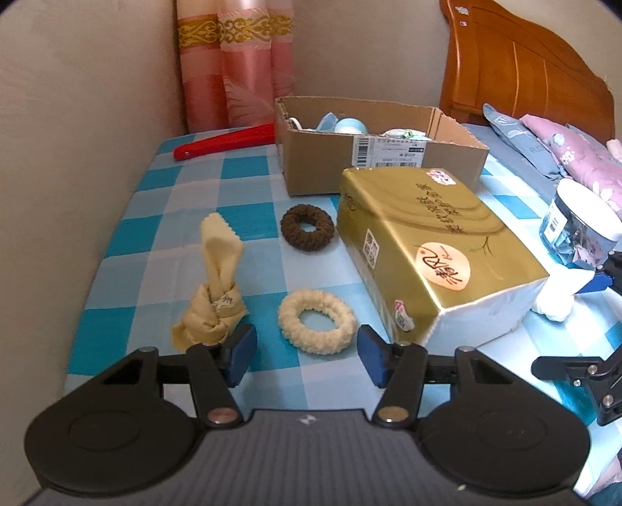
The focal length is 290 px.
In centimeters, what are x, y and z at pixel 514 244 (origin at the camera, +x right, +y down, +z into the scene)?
(12.7, -1.0, 14.5)

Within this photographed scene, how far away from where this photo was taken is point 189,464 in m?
0.044

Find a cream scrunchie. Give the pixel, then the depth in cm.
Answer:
(317,327), 17.5 cm

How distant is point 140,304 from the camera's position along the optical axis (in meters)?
0.182

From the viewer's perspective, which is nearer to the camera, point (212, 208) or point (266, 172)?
point (212, 208)

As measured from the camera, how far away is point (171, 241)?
23.0 centimetres

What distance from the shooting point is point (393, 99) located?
1060mm

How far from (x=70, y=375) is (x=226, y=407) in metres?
0.162

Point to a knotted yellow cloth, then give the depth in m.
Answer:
[214,304], 0.160 m

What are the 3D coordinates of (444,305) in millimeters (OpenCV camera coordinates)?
(60, 19, 114)

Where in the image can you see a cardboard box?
(373, 150)

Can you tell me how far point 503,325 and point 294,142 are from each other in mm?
215

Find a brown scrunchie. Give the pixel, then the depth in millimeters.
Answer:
(307,228), 241 millimeters

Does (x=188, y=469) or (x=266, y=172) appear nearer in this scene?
(x=188, y=469)

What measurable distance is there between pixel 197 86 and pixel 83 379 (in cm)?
55.0

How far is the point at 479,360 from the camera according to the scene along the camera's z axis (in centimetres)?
8.0

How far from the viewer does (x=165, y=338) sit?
16.4cm

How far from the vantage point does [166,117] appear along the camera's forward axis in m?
0.414

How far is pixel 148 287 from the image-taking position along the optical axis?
0.193 m

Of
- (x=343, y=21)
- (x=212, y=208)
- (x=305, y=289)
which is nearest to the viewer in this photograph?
(x=305, y=289)

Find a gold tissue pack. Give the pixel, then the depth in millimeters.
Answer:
(432,241), 142 millimeters

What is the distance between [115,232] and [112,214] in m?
0.020
